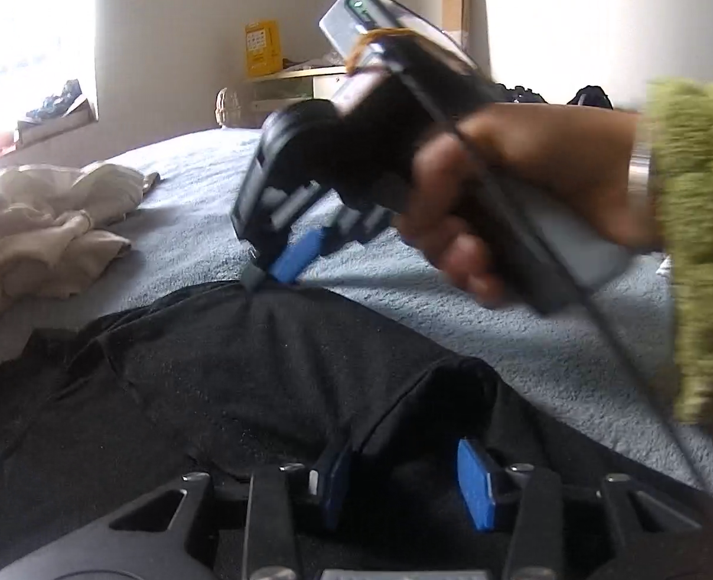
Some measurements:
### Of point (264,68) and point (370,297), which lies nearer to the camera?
That would be point (370,297).

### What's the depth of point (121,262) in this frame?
Depth: 0.356 meters.

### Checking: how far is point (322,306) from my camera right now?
Roughly 0.244 meters from the viewpoint.

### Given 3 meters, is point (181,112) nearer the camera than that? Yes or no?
Yes.

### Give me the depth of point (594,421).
0.155 meters or so.

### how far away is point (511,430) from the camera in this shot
About 0.144 meters from the camera.

